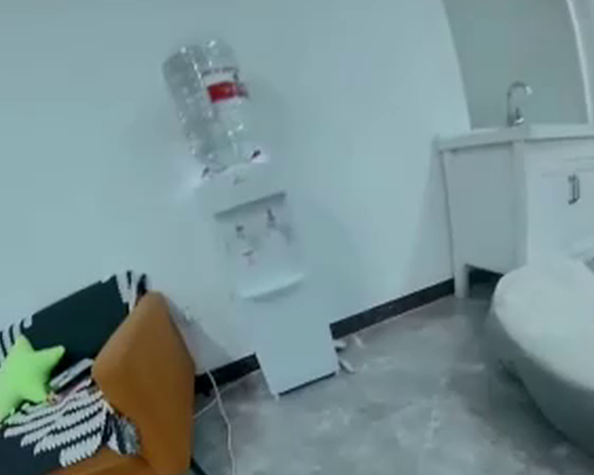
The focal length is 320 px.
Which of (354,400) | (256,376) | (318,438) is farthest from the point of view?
(256,376)

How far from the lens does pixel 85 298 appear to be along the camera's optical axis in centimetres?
112.0

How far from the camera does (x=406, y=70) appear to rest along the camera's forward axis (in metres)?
1.452

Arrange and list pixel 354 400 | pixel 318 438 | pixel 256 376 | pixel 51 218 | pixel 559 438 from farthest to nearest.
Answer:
1. pixel 256 376
2. pixel 51 218
3. pixel 354 400
4. pixel 318 438
5. pixel 559 438

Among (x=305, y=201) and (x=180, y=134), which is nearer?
(x=180, y=134)

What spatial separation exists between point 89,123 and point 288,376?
48.54 inches

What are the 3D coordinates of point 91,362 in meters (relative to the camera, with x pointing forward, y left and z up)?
(0.970, 0.745, -0.395)

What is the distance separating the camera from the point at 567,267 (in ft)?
3.488

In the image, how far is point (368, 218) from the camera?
1474 millimetres

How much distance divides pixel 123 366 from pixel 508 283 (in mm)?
1258

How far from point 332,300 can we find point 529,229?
35.06 inches

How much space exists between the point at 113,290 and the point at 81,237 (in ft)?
0.813

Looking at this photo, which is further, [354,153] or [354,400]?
[354,153]

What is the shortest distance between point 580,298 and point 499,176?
567 mm

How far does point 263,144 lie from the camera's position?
48.21 inches

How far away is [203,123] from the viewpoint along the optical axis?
106.9 centimetres

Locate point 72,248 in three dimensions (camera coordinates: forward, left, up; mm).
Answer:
(1148, 875, 13)

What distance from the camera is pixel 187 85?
3.427 feet

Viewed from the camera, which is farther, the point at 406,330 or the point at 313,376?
the point at 406,330

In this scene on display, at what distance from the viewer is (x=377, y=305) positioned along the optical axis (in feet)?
5.028

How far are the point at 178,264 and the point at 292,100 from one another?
0.797 m

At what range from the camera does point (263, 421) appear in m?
1.019

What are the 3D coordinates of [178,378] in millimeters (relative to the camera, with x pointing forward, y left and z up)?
(957, 406, -452)
